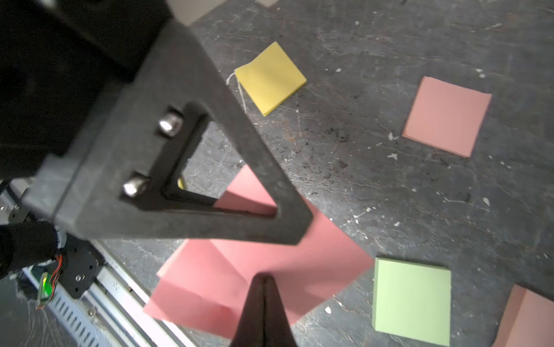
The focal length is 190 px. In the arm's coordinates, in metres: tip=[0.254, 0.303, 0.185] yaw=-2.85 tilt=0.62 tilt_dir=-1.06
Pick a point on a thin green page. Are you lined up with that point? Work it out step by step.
Thin green page: at (410, 287)
Going straight down, the gripper lands at: (288, 233)
Error right in the picture ~ 0.146 m
Error up in the picture ~ -0.054 m
Picture right, in the arm's axes = (cos(yaw), sin(yaw)) = (cos(-2.85), sin(-2.85)) = (-0.958, -0.287)
Picture up, in the arm's axes = (-sin(yaw), cos(yaw)) = (0.287, -0.958)
Move = error right * picture right + error up * picture up = 0.146 * (-0.958, -0.287) + (-0.054) * (0.287, -0.958) = (-0.155, 0.010) m
New position = tip + move = (0.254, 0.303) + (-0.155, 0.010) = (0.099, 0.313) m
Length of the move = sqrt((-0.155)**2 + 0.010**2) = 0.155 m
Lined up (within 0.02 m)? 0.155 >= 0.02, so no
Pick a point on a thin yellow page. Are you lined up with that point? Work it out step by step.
Thin yellow page: at (270, 77)
Going straight down, the gripper lands at: (288, 233)
Error right in the picture ~ -0.024 m
Error up in the picture ~ 0.209 m
Picture right, in the arm's axes = (cos(yaw), sin(yaw)) = (cos(-2.85), sin(-2.85)) = (-0.958, -0.287)
Picture up, in the arm's axes = (-sin(yaw), cos(yaw)) = (0.287, -0.958)
Move = error right * picture right + error up * picture up = -0.024 * (-0.958, -0.287) + 0.209 * (0.287, -0.958) = (0.083, -0.193) m
New position = tip + move = (0.254, 0.303) + (0.083, -0.193) = (0.337, 0.110) m
Length of the move = sqrt(0.083**2 + (-0.193)**2) = 0.210 m
Lined up (within 0.02 m)? 0.210 >= 0.02, so no
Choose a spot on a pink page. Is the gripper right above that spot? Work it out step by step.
Pink page: at (449, 109)
Going straight down, the gripper lands at: (288, 233)
Error right in the picture ~ 0.205 m
Error up in the picture ~ 0.148 m
Picture right, in the arm's axes = (cos(yaw), sin(yaw)) = (cos(-2.85), sin(-2.85)) = (-0.958, -0.287)
Picture up, in the arm's axes = (-sin(yaw), cos(yaw)) = (0.287, -0.958)
Move = error right * picture right + error up * picture up = 0.205 * (-0.958, -0.287) + 0.148 * (0.287, -0.958) = (-0.154, -0.201) m
New position = tip + move = (0.254, 0.303) + (-0.154, -0.201) = (0.100, 0.102) m
Length of the move = sqrt((-0.154)**2 + (-0.201)**2) = 0.253 m
Lined up (within 0.02 m)? 0.253 >= 0.02, so no
